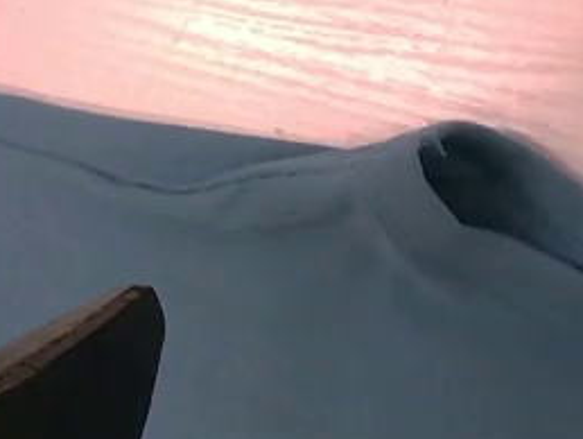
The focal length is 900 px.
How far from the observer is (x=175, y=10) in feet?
0.947

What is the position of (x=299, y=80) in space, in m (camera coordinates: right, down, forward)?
(0.003, -0.042, 0.272)

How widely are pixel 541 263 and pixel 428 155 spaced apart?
4.5 cm

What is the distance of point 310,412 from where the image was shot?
0.275 meters

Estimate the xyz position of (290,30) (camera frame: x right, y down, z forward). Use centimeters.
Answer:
(0.0, -5.7, 27.2)

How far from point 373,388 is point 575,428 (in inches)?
2.36

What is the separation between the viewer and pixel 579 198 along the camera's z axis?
23.8 cm

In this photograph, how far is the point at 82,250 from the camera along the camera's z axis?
309mm

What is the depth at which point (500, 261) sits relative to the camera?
0.248 meters

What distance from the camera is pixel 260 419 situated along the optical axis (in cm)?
28.3

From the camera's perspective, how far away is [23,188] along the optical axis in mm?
317

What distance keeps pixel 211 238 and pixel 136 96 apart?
0.172 feet

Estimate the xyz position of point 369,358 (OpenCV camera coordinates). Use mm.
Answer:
(24, 41, 266)

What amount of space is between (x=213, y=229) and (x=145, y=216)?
2.5 centimetres

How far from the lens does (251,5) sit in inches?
10.90

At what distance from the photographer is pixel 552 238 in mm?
242
